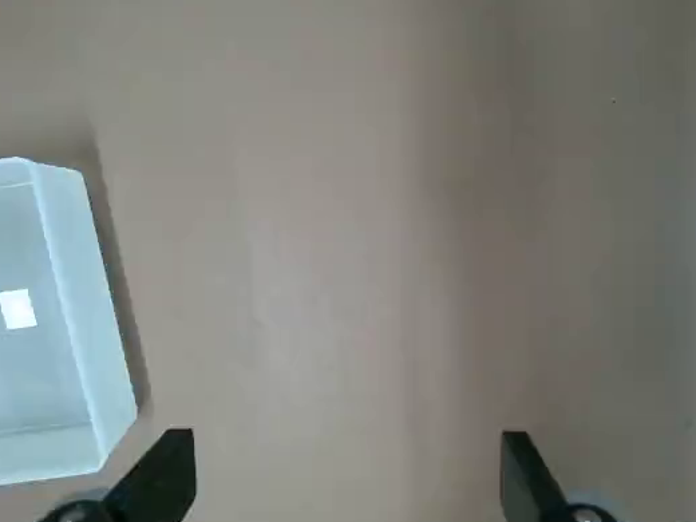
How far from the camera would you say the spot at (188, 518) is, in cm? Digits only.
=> 65.3
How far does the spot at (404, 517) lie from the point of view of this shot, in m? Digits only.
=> 0.638
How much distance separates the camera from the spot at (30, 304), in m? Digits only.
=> 0.614
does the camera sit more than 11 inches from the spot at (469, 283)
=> Yes.
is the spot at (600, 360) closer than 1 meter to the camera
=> Yes.
